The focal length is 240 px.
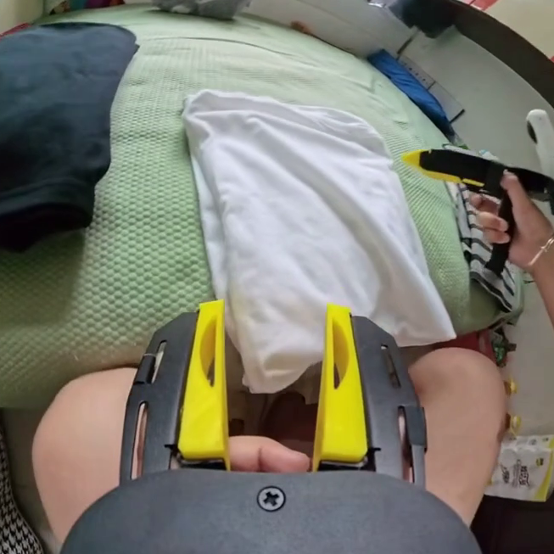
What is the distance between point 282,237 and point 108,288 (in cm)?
15.3

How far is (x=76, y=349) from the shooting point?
143 mm

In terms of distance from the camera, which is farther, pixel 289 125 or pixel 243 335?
pixel 289 125

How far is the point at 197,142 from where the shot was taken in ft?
0.767

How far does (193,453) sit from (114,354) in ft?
0.492

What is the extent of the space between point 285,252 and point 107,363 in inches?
6.96

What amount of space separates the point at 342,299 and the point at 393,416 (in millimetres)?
153

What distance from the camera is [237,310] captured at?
0.184 metres

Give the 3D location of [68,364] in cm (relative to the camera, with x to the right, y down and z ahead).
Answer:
(-17.1, 6.3, 13.9)

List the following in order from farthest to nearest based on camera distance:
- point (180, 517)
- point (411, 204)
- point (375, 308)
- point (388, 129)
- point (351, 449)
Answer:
point (388, 129)
point (411, 204)
point (375, 308)
point (351, 449)
point (180, 517)

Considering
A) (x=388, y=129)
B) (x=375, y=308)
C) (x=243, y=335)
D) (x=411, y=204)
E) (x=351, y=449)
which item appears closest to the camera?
(x=351, y=449)

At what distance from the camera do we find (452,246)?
360mm

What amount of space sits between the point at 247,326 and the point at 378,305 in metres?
0.141

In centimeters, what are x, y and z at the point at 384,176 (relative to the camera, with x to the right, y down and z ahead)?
(14.7, -14.4, 30.0)

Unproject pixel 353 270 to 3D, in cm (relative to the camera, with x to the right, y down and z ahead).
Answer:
(7.4, -0.8, 22.5)

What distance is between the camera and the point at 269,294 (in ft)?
0.624

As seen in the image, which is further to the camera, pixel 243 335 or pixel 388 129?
pixel 388 129

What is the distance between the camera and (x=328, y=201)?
248 mm

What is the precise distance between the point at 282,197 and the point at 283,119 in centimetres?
14.1

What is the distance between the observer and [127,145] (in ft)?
0.694

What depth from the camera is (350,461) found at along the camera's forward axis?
53 mm

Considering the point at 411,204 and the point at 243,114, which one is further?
the point at 411,204

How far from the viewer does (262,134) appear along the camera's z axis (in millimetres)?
249
